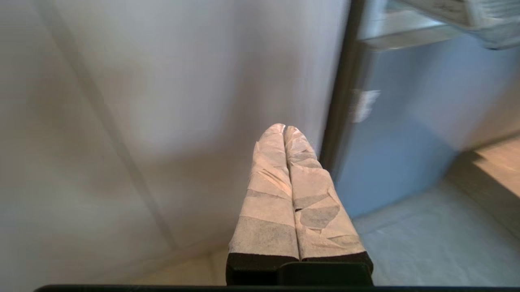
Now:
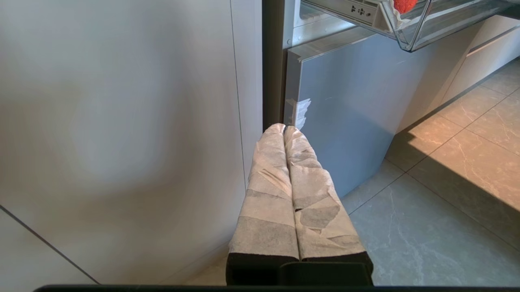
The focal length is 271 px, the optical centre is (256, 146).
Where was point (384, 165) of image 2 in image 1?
[442, 182]
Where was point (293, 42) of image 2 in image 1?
[369, 34]
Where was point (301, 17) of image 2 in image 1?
[384, 12]
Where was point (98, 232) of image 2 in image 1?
[171, 180]
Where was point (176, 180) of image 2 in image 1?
[240, 148]
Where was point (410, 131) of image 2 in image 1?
[477, 151]
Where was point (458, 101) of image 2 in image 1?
out of view
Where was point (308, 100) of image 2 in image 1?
[377, 91]
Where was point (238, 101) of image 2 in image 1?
[308, 84]
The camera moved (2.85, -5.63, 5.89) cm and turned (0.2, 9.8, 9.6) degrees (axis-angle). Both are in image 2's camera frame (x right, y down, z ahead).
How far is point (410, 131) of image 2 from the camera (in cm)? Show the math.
In image 1: (477, 151)
Lens distortion: small
With the camera's turn undone = (477, 151) rotated by (-0.2, -9.8, -9.6) degrees = (407, 122)
Shift in y = 122 - 131 = -9 px, too small to triangulate
Depth by eye ~ 156.7 cm
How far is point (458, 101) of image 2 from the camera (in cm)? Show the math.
In image 1: out of view, so can't triangulate
Depth by eye ~ 178.1 cm
